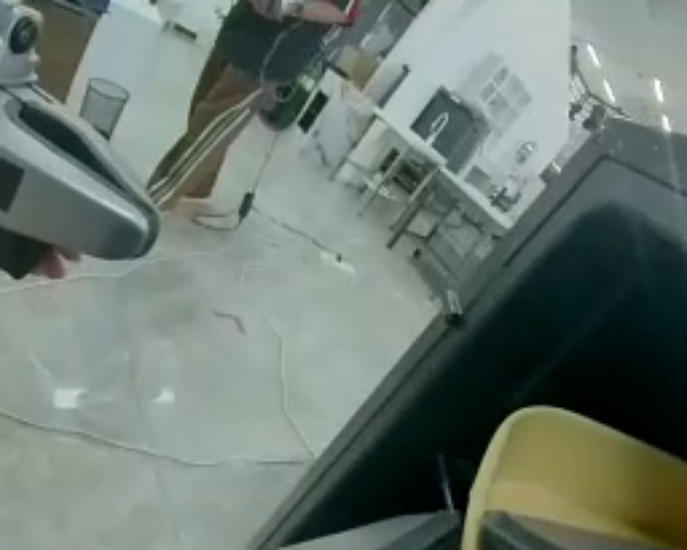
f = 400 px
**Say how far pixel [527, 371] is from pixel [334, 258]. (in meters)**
2.44 metres

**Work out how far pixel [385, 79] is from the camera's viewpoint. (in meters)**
4.33 metres

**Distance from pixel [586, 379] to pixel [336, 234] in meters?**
2.80 metres

